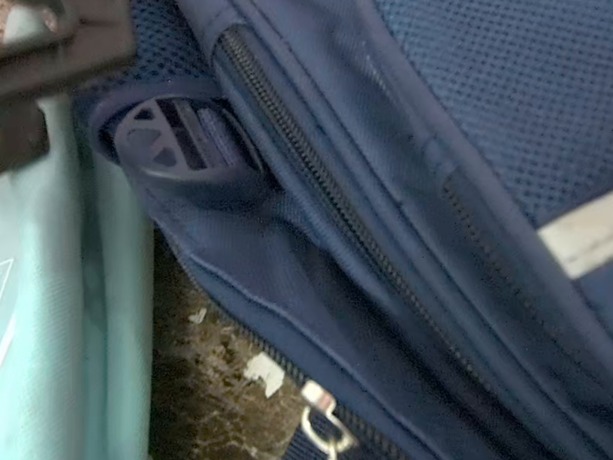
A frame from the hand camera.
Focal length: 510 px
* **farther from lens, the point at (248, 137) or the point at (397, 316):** The point at (248, 137).
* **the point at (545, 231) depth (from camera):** 8 centimetres.
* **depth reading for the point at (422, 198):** 10 centimetres.
